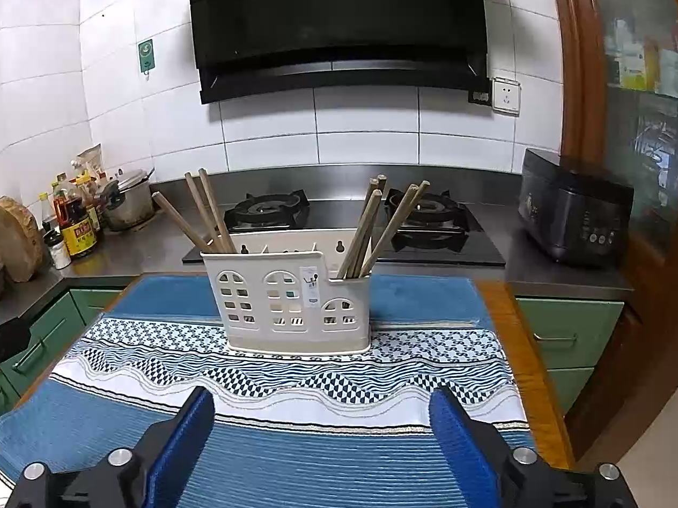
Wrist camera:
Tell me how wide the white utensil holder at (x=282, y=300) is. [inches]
~7.2 in
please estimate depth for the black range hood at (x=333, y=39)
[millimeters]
~712 mm
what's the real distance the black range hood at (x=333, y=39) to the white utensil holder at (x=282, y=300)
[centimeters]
~81.9 cm
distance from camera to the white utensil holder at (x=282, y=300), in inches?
~14.9 in
